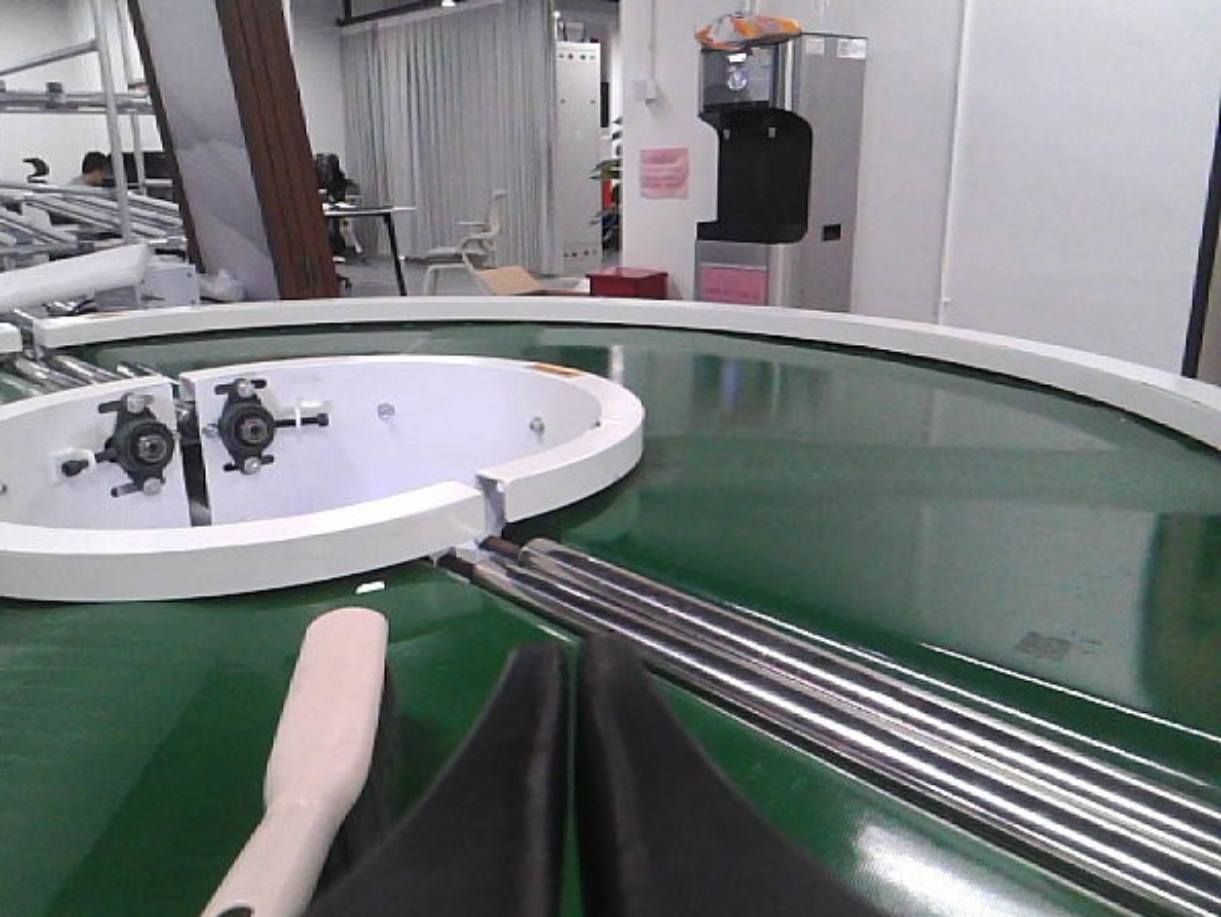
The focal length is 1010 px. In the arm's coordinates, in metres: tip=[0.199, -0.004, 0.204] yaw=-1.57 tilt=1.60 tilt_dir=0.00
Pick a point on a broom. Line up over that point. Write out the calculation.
Broom: pixel (315, 751)
Spot straight below the gripper: below the picture
Error right in the picture ≈ -0.088 m
Error up in the picture ≈ 0.205 m
Picture right, in the arm's axes = (cos(yaw), sin(yaw)) = (cos(-1.57), sin(-1.57)) = (0.001, -1.000)
Picture up, in the arm's axes = (-sin(yaw), cos(yaw)) = (1.000, 0.001)
Move = error right × picture right + error up × picture up = -0.088 × (0.001, -1.000) + 0.205 × (1.000, 0.001) = (0.205, 0.088) m
Target = tip + move = (0.199, -0.004) + (0.205, 0.088) = (0.404, 0.084) m
Distance to move = √(0.205² + 0.088²) = 0.223 m
Already lined up (within 0.02 m)? 0.223 ≥ 0.02, so no
